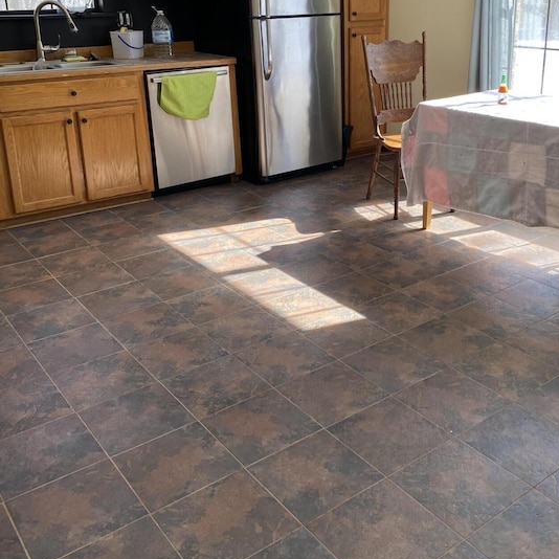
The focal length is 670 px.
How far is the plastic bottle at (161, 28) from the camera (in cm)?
471.1
